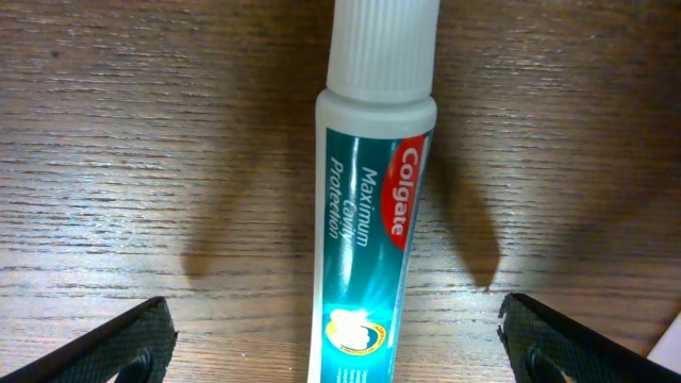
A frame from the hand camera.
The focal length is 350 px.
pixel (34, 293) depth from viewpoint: 0.104 metres.
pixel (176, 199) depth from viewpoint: 0.087 metres.
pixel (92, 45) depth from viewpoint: 0.069 metres.
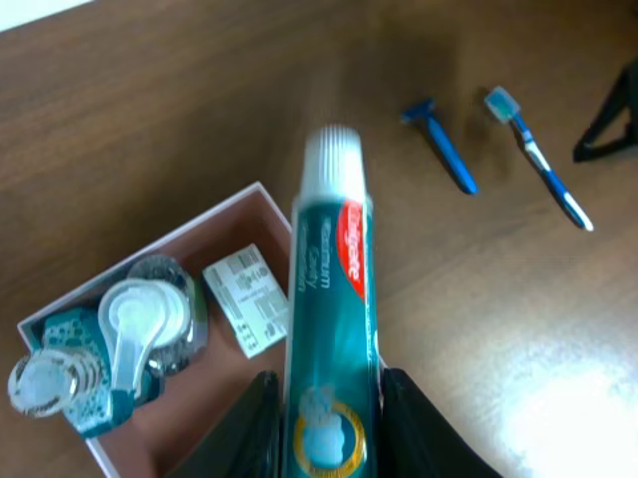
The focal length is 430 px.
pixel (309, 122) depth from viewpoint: 0.449 metres.
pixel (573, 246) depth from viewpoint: 0.464 metres.
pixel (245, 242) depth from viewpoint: 0.411 metres.
